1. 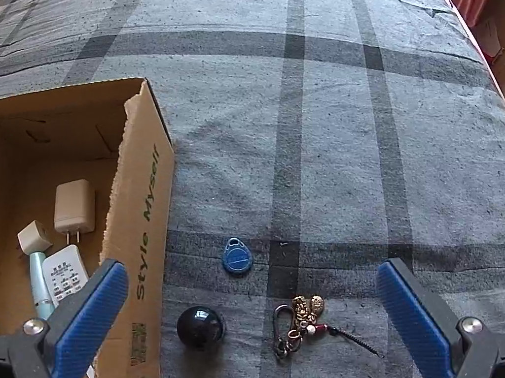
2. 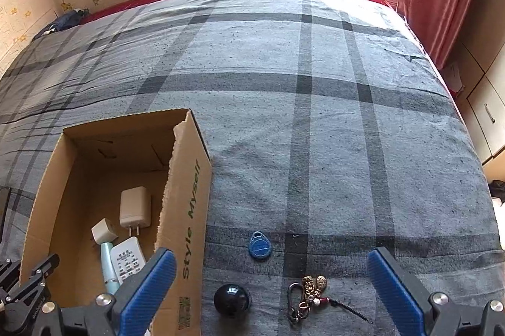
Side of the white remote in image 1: left.
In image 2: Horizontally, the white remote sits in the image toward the left.
